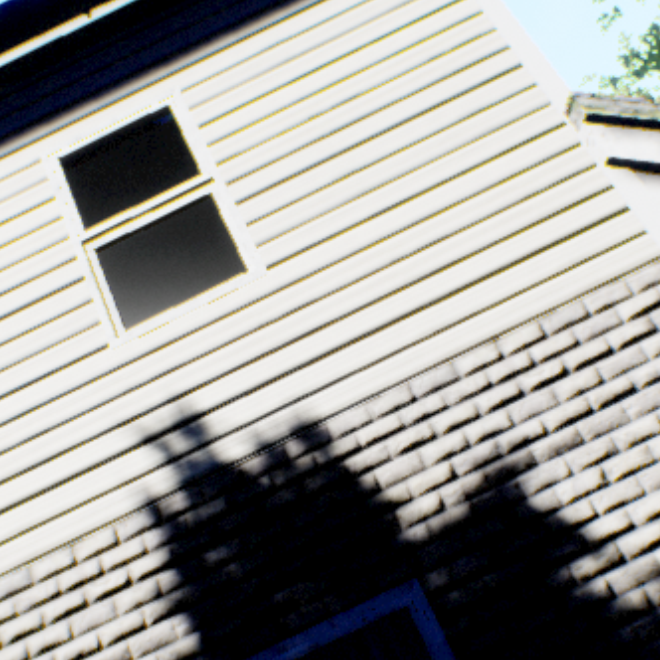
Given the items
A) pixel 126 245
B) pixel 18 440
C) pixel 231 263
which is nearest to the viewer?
pixel 18 440

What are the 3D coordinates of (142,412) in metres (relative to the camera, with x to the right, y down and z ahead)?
(-1.08, 0.48, 3.60)

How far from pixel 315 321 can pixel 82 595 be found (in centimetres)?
195

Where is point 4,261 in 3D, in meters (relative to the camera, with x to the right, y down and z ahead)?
(-2.09, -0.42, 4.14)

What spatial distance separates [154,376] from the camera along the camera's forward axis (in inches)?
145

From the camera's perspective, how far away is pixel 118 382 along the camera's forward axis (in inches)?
145

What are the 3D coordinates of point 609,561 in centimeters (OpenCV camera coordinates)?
(134, 112, 295)

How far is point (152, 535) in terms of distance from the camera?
330 centimetres

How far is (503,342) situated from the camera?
3466 mm

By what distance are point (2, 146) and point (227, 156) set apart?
1.62 meters

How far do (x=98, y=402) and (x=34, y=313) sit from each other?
77cm

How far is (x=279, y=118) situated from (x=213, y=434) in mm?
2105

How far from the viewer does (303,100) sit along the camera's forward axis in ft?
14.1

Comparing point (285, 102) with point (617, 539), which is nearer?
point (617, 539)

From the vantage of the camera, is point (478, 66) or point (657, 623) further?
point (478, 66)

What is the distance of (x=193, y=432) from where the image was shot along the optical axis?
350 cm

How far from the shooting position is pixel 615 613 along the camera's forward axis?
113 inches

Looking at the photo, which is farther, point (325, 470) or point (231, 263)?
point (231, 263)

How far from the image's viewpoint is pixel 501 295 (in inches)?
141

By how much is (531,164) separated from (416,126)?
74cm

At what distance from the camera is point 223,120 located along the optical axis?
171 inches

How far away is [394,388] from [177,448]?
4.09ft

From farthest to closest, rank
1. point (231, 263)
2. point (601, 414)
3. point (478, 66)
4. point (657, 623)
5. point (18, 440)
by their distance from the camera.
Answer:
1. point (231, 263)
2. point (478, 66)
3. point (18, 440)
4. point (601, 414)
5. point (657, 623)
